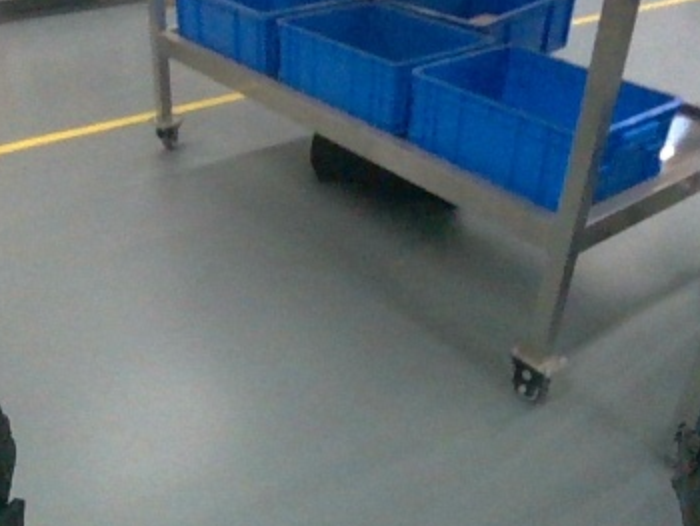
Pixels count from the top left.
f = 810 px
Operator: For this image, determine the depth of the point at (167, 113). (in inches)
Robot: 100.2 in
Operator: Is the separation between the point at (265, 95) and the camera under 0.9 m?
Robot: No
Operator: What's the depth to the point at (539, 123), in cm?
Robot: 146.2 cm
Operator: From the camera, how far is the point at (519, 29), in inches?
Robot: 84.4 in
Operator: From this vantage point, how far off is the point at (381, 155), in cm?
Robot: 176.6 cm
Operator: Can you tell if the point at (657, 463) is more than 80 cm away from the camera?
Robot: Yes
